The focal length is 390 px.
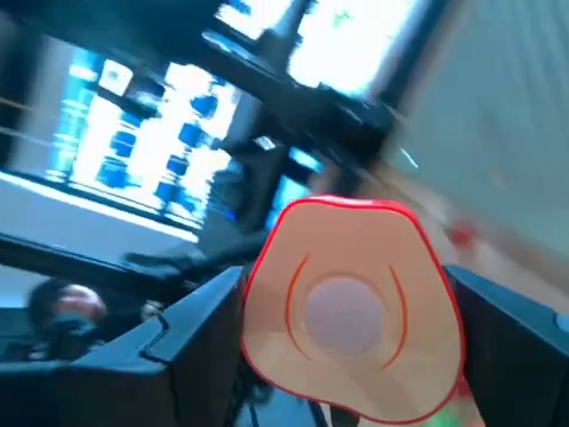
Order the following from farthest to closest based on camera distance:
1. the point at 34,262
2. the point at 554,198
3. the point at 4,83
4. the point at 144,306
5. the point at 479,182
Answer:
the point at 4,83, the point at 144,306, the point at 34,262, the point at 479,182, the point at 554,198

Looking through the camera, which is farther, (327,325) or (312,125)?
(312,125)

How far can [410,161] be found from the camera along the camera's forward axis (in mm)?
536

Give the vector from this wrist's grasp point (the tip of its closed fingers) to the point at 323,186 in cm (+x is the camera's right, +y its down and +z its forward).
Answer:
(5.8, -7.1, 63.8)

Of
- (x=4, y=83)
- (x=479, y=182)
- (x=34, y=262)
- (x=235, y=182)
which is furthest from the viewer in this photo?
(x=4, y=83)

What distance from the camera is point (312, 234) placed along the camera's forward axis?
0.286 feet

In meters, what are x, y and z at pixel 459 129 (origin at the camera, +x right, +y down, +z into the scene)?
(0.221, -0.106, 0.467)

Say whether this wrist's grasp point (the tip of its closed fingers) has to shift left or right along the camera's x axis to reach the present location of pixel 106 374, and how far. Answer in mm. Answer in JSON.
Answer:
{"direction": "left", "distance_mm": 39}

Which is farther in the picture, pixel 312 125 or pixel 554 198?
pixel 312 125

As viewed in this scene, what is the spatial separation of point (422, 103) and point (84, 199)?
3.19 m

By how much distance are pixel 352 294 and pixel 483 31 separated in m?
0.54

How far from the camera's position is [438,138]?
50.1 centimetres

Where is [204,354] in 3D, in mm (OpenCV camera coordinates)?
(-15, 26, 73)

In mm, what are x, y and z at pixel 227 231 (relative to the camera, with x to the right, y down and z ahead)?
(-148, 48, 1019)

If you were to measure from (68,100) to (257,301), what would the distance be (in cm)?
341.3

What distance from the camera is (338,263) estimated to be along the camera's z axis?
8.5cm

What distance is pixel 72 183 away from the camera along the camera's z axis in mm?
3159

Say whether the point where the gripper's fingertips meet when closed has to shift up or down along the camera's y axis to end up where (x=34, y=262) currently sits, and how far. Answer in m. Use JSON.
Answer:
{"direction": "down", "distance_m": 0.051}

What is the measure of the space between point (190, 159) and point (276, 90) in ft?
9.30

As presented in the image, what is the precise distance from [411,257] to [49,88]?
11.328 ft

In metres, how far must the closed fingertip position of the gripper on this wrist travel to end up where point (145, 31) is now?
0.30

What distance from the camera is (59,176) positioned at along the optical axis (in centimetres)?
311.2

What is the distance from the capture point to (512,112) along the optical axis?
0.40 m

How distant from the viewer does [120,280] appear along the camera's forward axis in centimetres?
60.6

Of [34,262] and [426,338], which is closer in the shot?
[426,338]

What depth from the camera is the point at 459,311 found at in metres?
0.09
